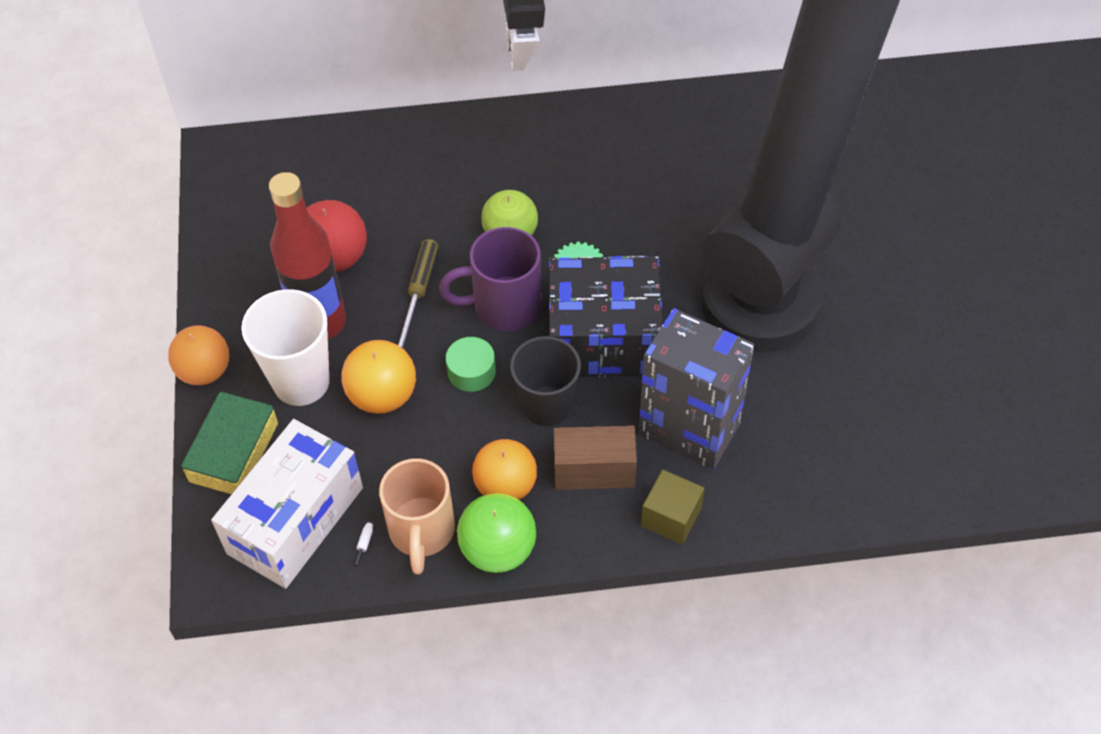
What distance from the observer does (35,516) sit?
96.42 inches

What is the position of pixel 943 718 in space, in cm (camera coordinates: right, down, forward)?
(59.7, 53.4, 223.8)

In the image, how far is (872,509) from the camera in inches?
58.91

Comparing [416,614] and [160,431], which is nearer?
[416,614]

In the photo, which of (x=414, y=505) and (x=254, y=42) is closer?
(x=414, y=505)

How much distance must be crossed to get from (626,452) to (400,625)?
97.0cm

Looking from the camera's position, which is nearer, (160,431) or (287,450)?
(287,450)

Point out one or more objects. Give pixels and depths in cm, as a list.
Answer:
- box [288, 503]: 142.4 cm
- sponge [230, 443]: 151.0 cm

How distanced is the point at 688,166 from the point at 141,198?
1.433 meters

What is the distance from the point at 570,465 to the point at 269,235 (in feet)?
1.591

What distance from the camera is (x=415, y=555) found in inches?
55.34

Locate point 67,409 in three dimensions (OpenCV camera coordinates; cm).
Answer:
(-84.2, 7.4, 256.3)

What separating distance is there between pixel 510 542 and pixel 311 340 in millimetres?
333

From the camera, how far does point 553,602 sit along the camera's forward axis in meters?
2.351

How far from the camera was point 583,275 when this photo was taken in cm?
156.4

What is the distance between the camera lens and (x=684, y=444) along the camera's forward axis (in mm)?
1513

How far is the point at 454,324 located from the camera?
1629mm

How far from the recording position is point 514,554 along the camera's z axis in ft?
4.658
